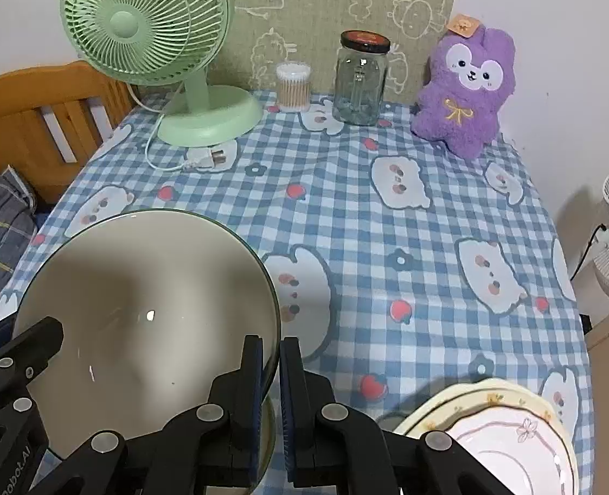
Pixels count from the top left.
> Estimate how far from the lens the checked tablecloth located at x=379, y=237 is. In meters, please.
0.362 meters
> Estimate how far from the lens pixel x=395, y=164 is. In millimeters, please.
436 millimeters
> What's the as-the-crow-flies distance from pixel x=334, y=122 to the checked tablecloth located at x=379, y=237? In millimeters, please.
234 millimeters
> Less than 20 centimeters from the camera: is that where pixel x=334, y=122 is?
Nope
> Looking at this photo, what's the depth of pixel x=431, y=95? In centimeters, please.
44.3 centimeters
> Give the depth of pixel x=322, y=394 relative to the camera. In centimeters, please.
8.8 centimeters
